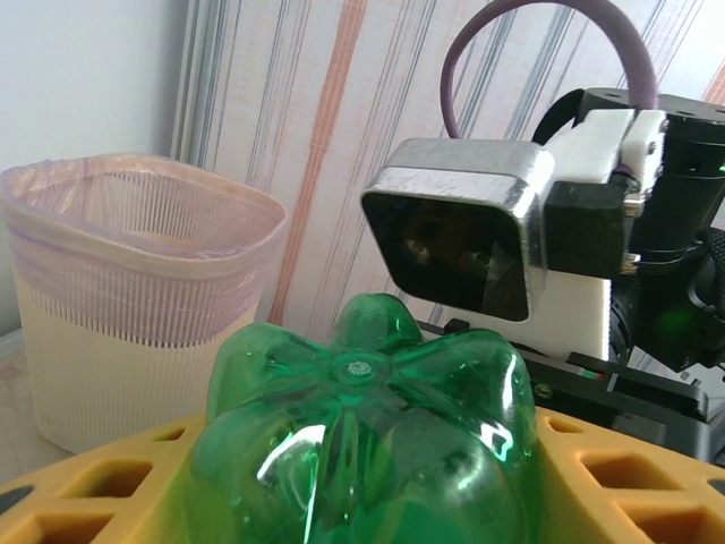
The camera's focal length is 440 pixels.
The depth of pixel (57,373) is 18 in.
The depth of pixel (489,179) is 4 in.
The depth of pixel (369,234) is 31 in.
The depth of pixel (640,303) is 8 in.
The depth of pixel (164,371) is 17 in.
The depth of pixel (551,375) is 5 in.
